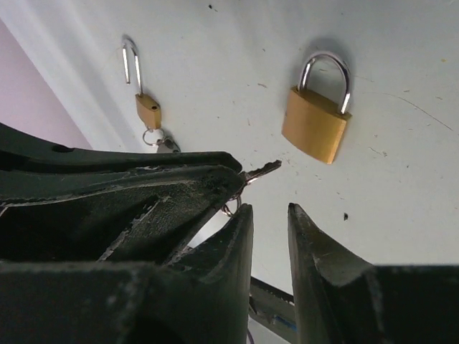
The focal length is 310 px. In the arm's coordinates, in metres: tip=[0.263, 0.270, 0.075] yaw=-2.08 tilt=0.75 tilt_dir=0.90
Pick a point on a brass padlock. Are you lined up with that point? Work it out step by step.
Brass padlock: at (317, 118)
Going straight down, the gripper lands at: (325, 162)
Gap right in the image ≈ -0.009 m
Gap up in the image ≈ 0.026 m
Image right, in the arm's axes = (cos(yaw), sin(yaw)) = (cos(-2.08), sin(-2.08)) = (-0.487, -0.873)
Image up, in the arm's axes = (-sin(yaw), cos(yaw)) = (0.873, -0.487)
Move = gap right × image right + gap up × image up = -0.009 × (-0.487, -0.873) + 0.026 × (0.873, -0.487) = (0.027, -0.005) m
Goal = tip + move = (0.263, 0.270) + (0.027, -0.005) = (0.290, 0.265) m
Distance to move = √(0.027² + (-0.005)²) = 0.027 m
Lined up (within 0.02 m)? 0.027 ≥ 0.02, so no
